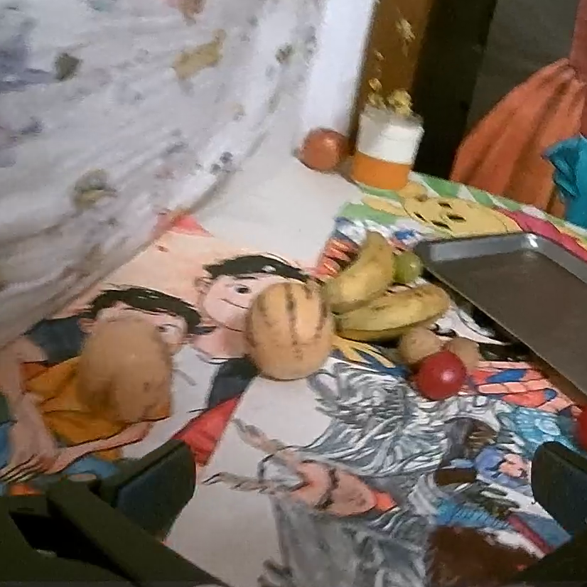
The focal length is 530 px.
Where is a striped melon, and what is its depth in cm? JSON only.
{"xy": [289, 330], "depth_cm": 26.7}
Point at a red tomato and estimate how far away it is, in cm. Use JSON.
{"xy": [442, 373], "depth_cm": 30.1}
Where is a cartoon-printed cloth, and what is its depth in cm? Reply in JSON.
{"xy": [359, 465], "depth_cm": 24.5}
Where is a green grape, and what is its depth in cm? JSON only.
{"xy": [406, 266], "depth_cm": 43.6}
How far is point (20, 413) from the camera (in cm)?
20.9
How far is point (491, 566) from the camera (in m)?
0.197
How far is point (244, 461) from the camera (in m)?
0.230
